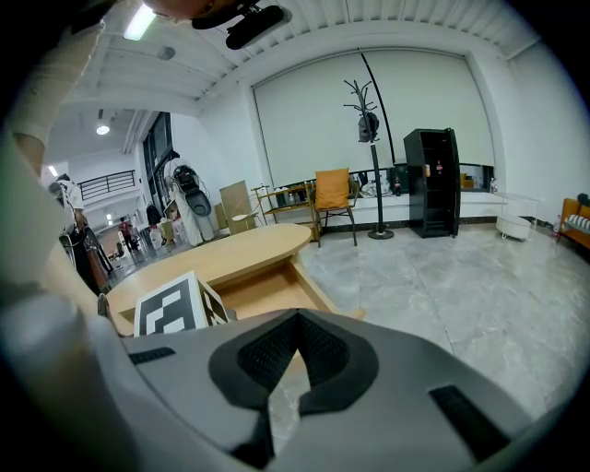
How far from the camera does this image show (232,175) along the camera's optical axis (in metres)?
2.06

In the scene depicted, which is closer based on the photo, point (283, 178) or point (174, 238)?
point (283, 178)

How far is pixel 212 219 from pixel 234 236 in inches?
90.58

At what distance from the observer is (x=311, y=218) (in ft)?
6.28

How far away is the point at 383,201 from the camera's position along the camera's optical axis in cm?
148.4

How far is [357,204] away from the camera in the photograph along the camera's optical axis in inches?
63.67

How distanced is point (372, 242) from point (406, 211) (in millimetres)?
655

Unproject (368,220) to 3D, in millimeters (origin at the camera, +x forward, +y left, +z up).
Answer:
(1627, -885, 245)

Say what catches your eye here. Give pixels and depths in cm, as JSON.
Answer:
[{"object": "coat stand", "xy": [369, 120], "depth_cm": 105.8}]

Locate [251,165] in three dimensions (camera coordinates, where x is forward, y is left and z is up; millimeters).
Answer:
(1893, 703, 1131)

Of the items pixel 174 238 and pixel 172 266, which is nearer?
pixel 172 266

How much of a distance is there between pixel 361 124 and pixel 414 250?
134.9 cm

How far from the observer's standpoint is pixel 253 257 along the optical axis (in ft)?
1.27

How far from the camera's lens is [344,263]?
3.568 ft

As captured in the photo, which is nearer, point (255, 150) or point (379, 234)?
point (379, 234)

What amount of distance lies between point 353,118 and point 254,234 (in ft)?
6.27

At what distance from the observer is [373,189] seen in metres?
1.58

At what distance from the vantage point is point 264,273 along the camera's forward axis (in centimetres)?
45.4
